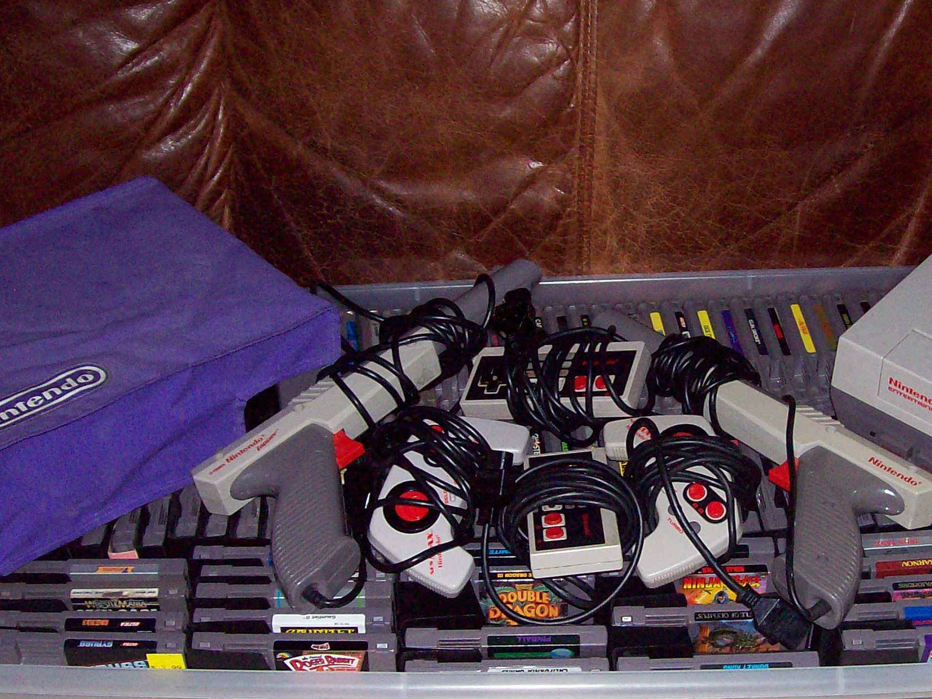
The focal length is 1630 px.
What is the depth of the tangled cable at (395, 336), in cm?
109.0
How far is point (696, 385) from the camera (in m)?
1.07
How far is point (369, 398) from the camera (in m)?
1.03
